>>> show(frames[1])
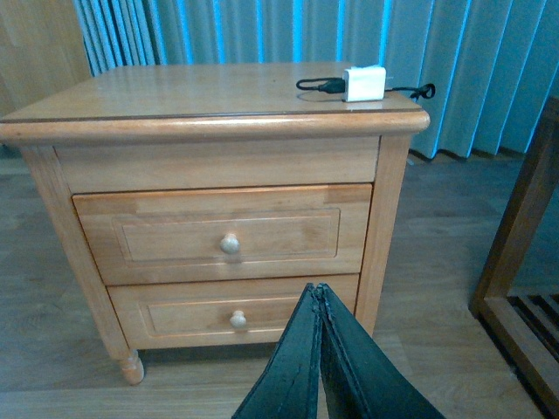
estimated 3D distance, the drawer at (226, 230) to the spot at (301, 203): 10.6 cm.
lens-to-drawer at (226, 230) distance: 45.8 cm.
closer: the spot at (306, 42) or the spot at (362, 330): The spot at (362, 330).
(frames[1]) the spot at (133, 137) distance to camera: 37.6 cm.
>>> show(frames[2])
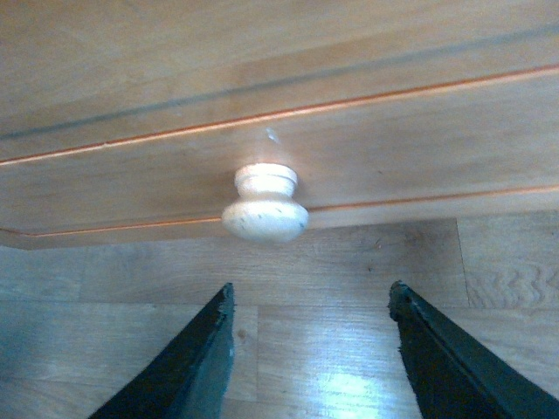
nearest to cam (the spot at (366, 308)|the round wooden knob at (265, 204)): The round wooden knob at (265, 204).
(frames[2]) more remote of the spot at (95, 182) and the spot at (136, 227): The spot at (136, 227).
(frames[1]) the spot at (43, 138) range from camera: 36.9 cm.
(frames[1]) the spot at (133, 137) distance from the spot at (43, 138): 9.6 cm.
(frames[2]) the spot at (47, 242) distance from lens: 20.8 cm.
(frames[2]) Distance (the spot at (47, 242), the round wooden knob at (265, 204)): 17.6 cm.
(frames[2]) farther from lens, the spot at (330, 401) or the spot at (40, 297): The spot at (40, 297).
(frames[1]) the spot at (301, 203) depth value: 44.3 cm.
